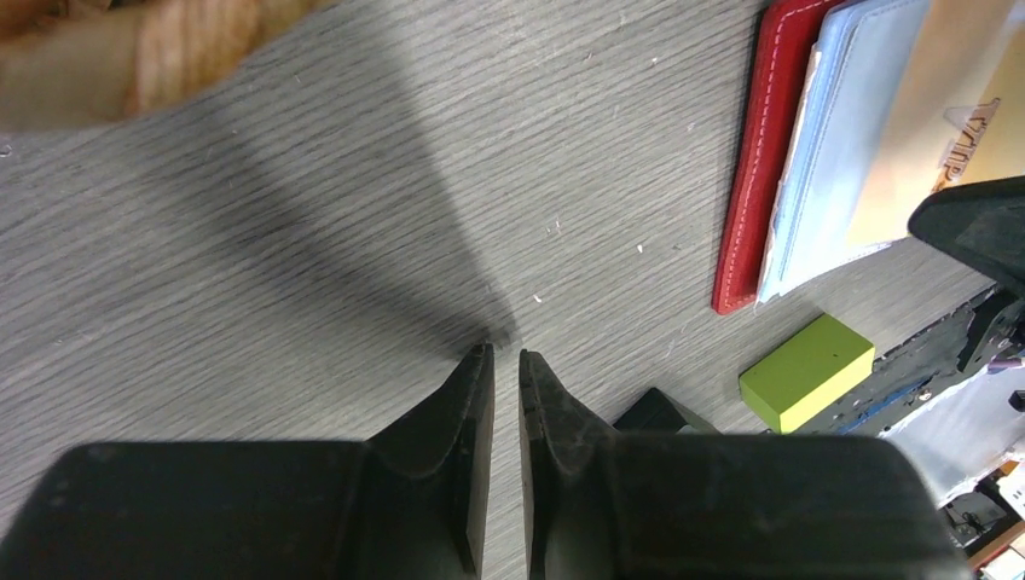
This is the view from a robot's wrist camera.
Along the camera's depth axis, the green block @ 812,369 relative to the red cover @ 774,79 is farther.
If the red cover @ 774,79 were picked up and set down at the tan-orange credit card, it would have traveled across the image to the right.
Vertical direction in the photo, the tan-orange credit card to the green block @ 812,369: down.
